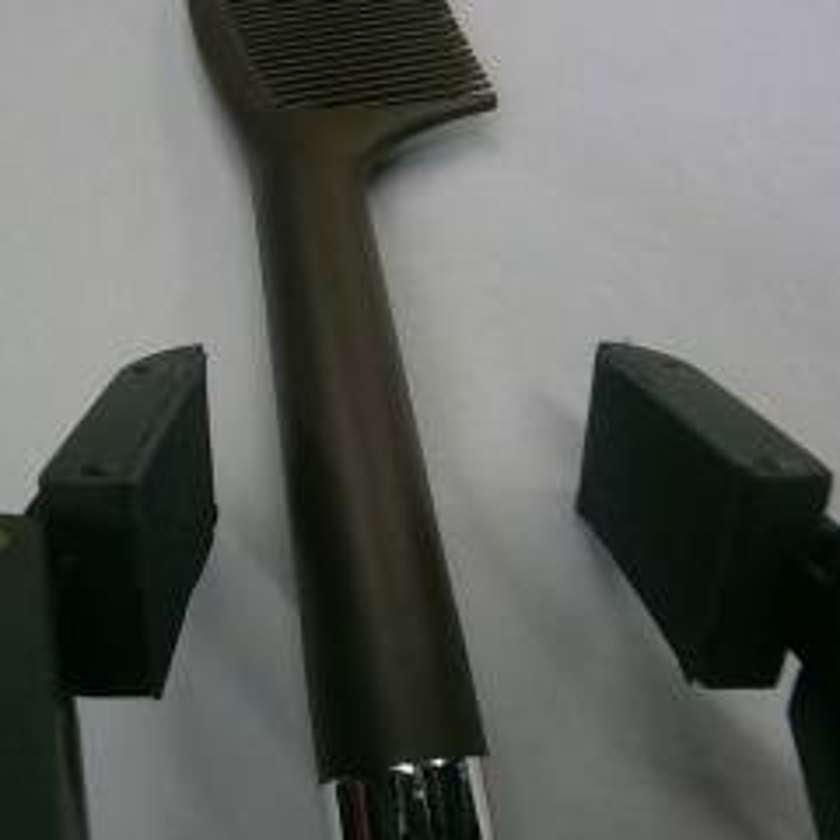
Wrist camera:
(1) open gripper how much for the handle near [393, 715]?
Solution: 1.7 cm.
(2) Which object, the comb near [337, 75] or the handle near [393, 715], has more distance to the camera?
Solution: The comb.
